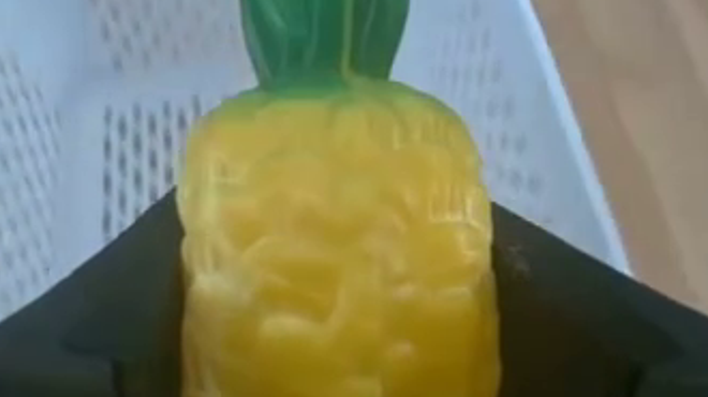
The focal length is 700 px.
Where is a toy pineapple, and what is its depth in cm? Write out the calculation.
Position in the image: (333, 198)
Endpoints: (181, 210), (488, 205)
Size in the image = √((488 − 181)² + (210 − 205)²) = 307 px
True size ≈ 3.9 cm
Depth = focal length × true size / size in the image = 700 × 3.9 / 307 = 8.9 cm
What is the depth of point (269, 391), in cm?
7.7
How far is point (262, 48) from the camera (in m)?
0.102
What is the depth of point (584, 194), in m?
0.157
